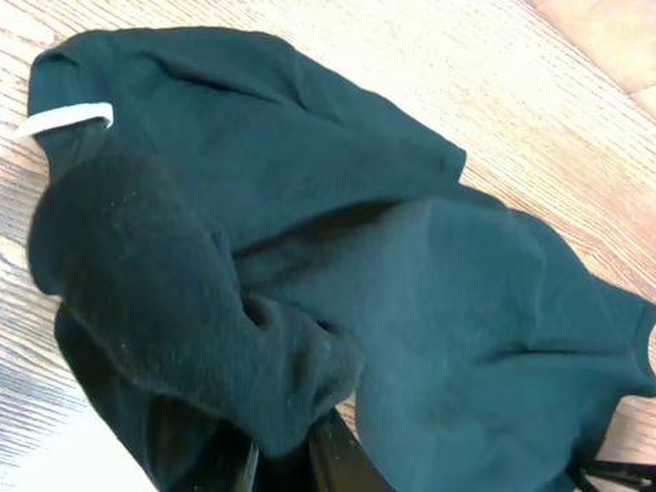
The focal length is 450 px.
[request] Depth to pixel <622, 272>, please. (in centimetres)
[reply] 48.2
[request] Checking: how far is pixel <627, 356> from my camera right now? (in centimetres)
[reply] 45.9
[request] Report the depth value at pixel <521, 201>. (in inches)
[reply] 16.6
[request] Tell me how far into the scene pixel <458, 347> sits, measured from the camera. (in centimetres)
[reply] 38.0
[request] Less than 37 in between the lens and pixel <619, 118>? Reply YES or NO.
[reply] YES
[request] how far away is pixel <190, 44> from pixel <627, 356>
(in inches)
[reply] 19.1
